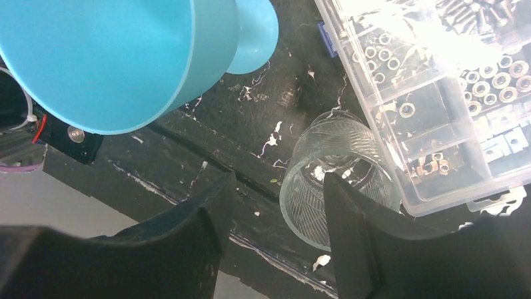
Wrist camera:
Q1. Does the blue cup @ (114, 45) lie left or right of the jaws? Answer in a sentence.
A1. To reach the blue cup @ (114, 45), the hand has to go left.

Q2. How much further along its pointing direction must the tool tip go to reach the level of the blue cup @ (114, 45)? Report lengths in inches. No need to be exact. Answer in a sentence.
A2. The approach depth from the fingertips to the blue cup @ (114, 45) is about 2 in.

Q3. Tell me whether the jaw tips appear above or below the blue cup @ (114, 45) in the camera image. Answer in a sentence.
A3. In the camera image, the jaw tips are below the blue cup @ (114, 45).

